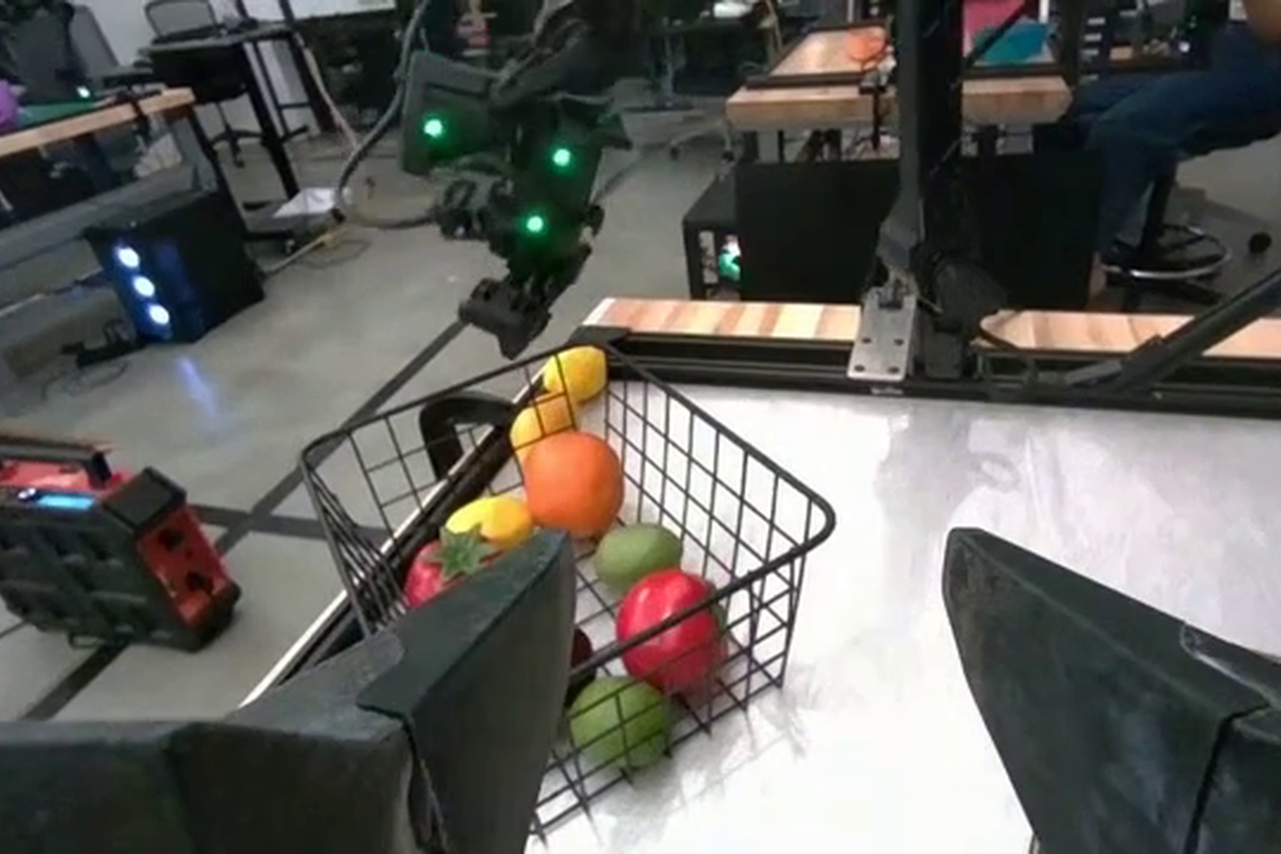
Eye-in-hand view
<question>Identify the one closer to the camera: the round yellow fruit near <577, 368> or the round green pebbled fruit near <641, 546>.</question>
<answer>round green pebbled fruit</answer>
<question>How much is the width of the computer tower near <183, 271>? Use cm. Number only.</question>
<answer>55.0</answer>
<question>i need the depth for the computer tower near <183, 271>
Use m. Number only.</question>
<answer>3.080</answer>
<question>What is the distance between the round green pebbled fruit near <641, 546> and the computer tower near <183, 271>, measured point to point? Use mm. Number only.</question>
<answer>3366</answer>
